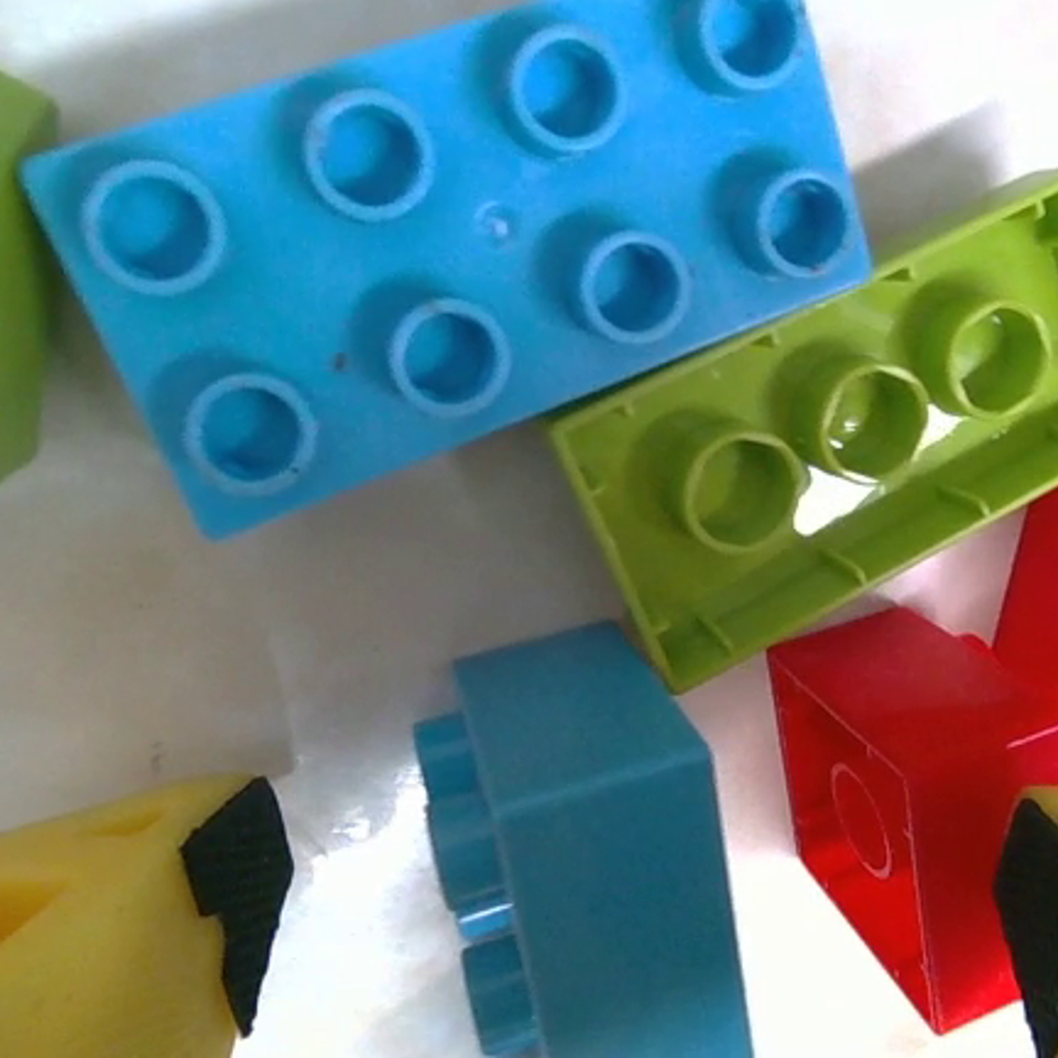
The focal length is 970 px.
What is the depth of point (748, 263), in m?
0.085
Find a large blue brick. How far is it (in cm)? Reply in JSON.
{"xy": [454, 226], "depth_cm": 7.8}
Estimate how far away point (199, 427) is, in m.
0.072
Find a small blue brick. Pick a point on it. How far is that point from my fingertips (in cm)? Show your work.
Where the fingertips would meet: pixel (641, 830), depth ≈ 9.4 cm
Small blue brick: pixel (589, 838), depth ≈ 8.0 cm
Ahead = object depth - fingertip depth = 8.0 - 9.4 = -1.4 cm
Right of the fingertips ≈ -0.4 cm
Down from the fingertips ≈ -0.4 cm
Total distance = √(ahead² + right² + down²) = √((-1.4)² + (-0.4)² + (-0.4)²) = 1.5 cm
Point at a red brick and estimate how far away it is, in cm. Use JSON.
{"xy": [919, 802], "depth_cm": 8.9}
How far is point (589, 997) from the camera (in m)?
0.084
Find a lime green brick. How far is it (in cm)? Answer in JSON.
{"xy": [858, 459], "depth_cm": 10.4}
